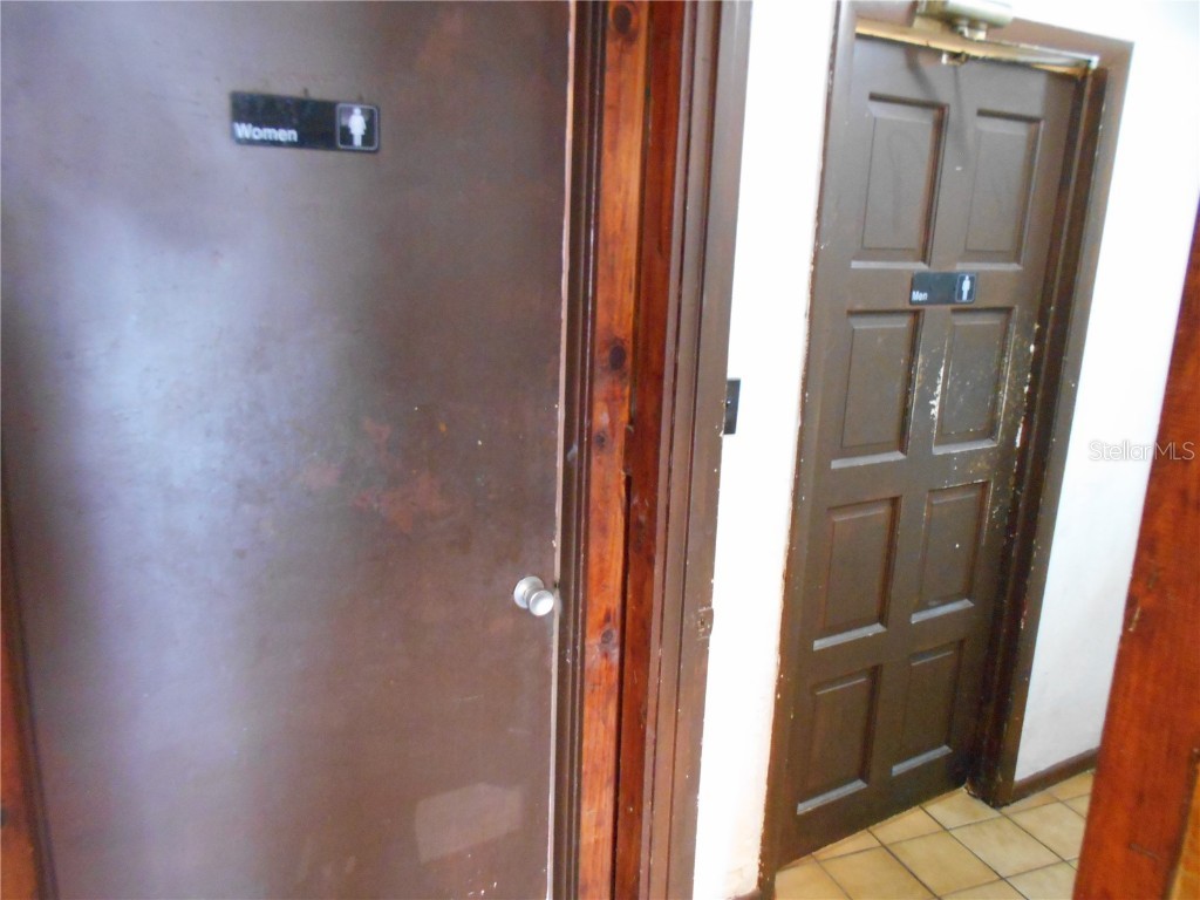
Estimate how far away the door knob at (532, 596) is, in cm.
180.9
